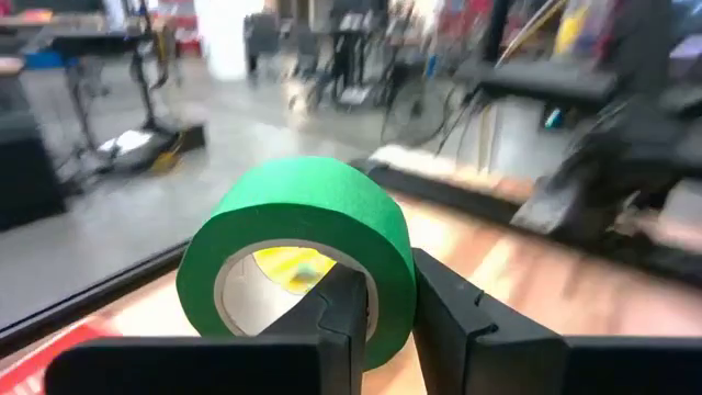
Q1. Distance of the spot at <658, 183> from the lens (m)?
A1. 0.382m

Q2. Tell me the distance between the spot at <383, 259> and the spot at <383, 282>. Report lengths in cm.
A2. 0.6cm

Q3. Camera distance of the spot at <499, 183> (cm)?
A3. 61.1cm

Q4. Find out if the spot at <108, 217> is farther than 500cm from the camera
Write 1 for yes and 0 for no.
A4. 0

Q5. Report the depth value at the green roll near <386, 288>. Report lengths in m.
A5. 0.086m

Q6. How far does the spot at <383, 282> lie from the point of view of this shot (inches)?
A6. 3.4in

